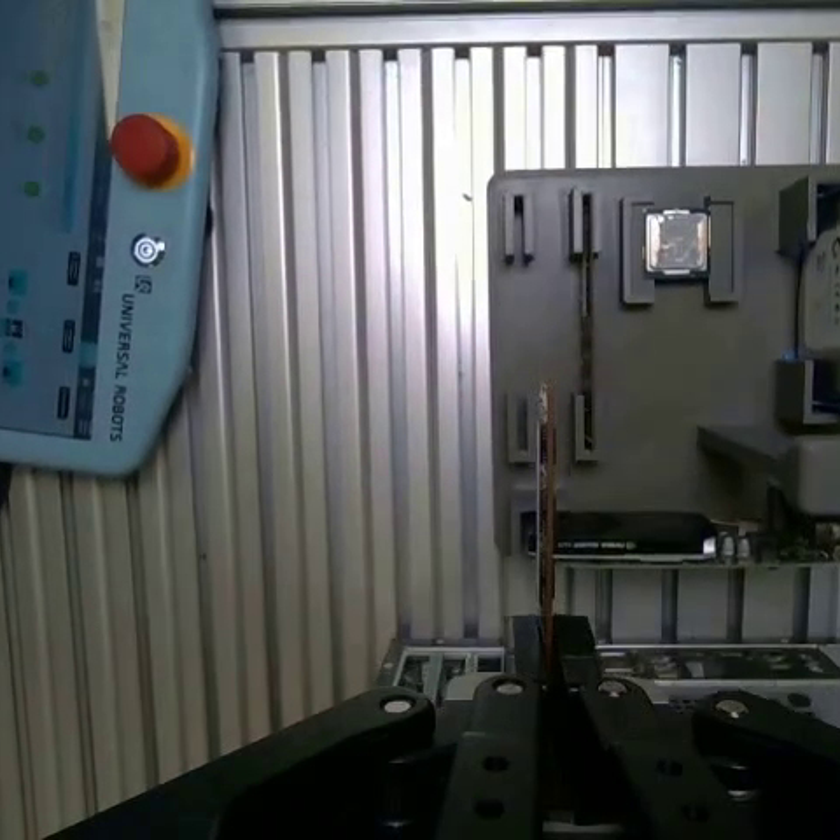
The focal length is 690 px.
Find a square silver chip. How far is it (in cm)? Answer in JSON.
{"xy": [674, 231], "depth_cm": 37.0}
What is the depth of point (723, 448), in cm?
35.3
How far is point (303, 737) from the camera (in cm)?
9.5
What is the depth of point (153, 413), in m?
0.370
